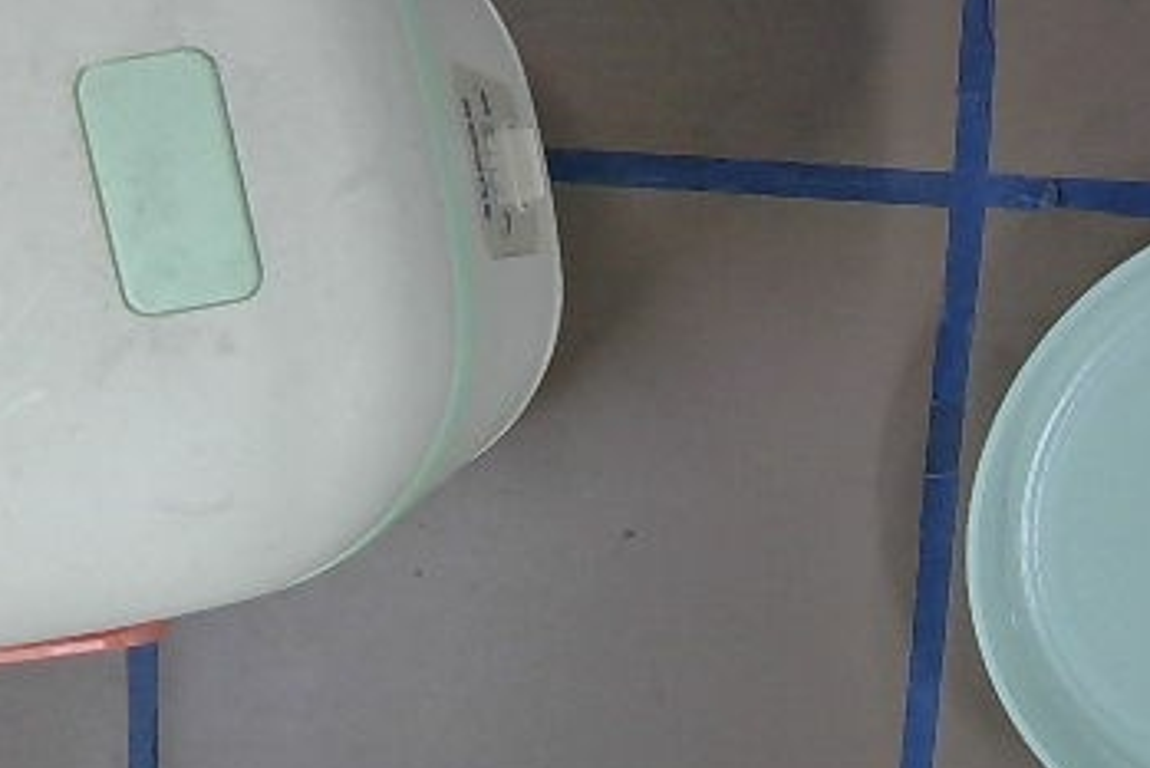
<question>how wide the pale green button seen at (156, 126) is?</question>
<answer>0.026 m</answer>
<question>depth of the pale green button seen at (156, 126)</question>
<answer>Approximately 0.271 m.</answer>
